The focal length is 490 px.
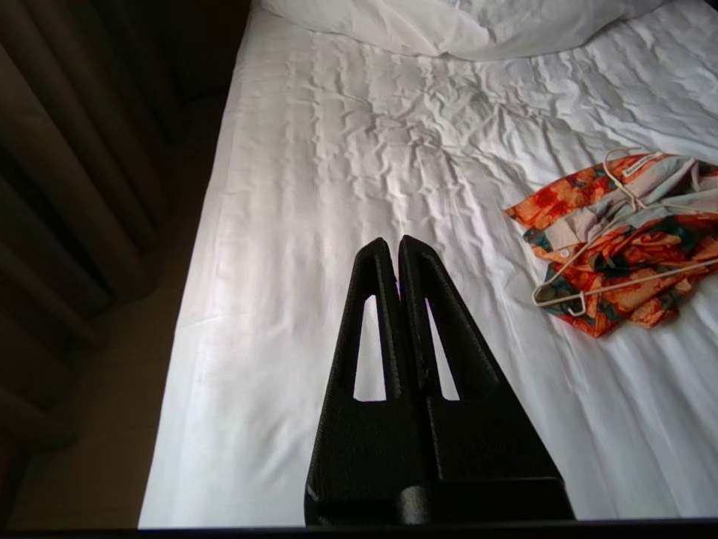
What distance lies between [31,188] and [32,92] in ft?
0.662

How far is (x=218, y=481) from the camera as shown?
1.805 feet

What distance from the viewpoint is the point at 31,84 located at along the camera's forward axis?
3.248 ft

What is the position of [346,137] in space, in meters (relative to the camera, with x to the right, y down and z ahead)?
(-0.027, -0.269, 0.981)

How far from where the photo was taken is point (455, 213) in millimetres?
817

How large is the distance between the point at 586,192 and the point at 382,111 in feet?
1.525

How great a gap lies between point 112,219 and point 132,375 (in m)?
0.451

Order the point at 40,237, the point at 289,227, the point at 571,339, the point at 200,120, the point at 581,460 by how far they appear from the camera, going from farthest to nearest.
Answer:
the point at 200,120, the point at 40,237, the point at 289,227, the point at 571,339, the point at 581,460

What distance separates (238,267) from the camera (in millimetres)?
777

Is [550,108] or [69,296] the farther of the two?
[69,296]

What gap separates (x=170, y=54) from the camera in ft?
6.558

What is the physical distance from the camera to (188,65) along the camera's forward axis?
207.7 cm

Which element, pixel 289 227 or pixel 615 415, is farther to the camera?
pixel 289 227

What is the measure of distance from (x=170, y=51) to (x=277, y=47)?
100.5 centimetres

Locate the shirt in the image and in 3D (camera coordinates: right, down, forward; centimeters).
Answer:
(642, 239), at (39.1, -4.1, 66.9)

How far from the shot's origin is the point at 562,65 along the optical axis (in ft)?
3.498

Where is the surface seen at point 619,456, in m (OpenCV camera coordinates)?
(0.294, 0.211, 0.542)

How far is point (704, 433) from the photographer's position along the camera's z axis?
54.8cm
